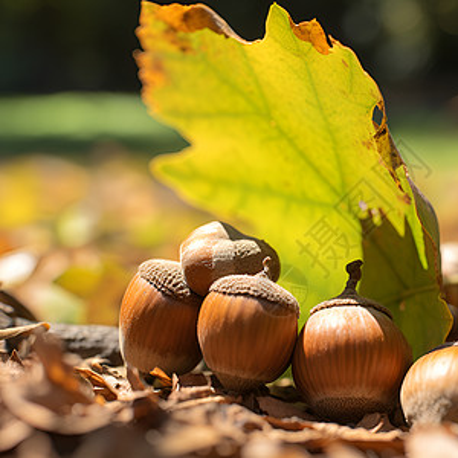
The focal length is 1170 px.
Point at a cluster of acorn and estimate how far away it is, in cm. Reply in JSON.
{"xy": [269, 338], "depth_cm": 21.7}
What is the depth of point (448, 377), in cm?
21.1
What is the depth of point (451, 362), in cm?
21.4
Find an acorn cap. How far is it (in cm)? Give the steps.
Position in the image: (257, 287)
Endpoints: (217, 280), (295, 298)
Size in pixels = sqrt((295 - 217)^2 + (298 - 280)^2) = 80 px
Real size: about 1.5 cm
Distance = focal length * real size / size in pixels = 1170 * 1.5 / 80 = 21.9 cm
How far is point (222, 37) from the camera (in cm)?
24.2
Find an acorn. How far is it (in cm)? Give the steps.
Position in the image: (350, 356)
Endpoints: (347, 422), (354, 261)
Size in pixels = sqrt((354 - 347)^2 + (422 - 261)^2) = 161 px
Real size: about 3.0 cm
Distance = focal length * real size / size in pixels = 1170 * 3.0 / 161 = 21.8 cm
